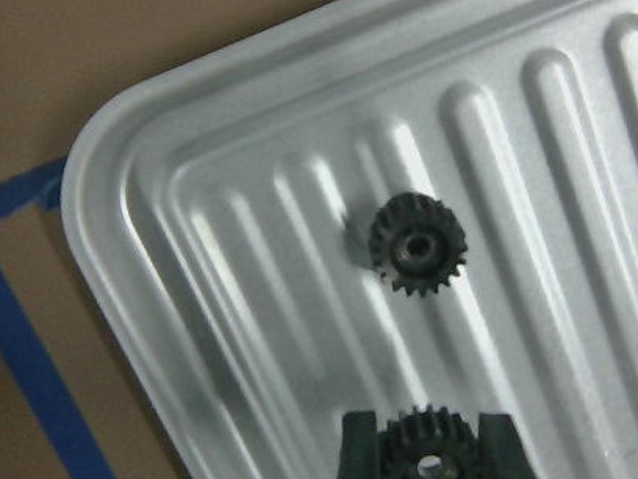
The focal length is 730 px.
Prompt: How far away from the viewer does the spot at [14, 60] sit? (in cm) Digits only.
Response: 15.7

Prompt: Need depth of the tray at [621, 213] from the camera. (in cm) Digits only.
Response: 16.7

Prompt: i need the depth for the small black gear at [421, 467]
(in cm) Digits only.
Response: 15.9

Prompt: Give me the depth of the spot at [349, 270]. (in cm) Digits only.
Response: 17.0

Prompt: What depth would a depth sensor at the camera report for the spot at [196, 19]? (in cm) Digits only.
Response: 15.6

